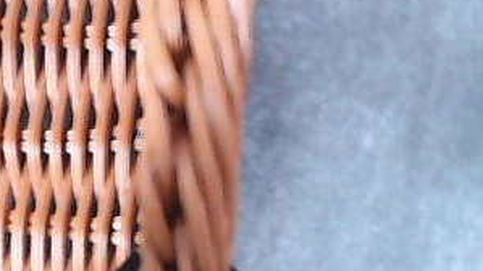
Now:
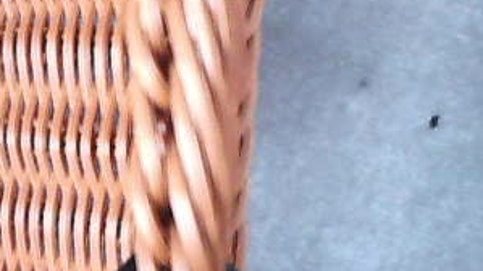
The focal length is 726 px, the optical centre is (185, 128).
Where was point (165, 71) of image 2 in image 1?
moved
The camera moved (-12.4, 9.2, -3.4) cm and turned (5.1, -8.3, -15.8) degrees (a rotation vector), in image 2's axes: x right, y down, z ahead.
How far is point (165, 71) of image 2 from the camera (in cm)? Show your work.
Same point in image 1: it moved, so can't triangulate
Estimated depth ≈ 9.5 cm
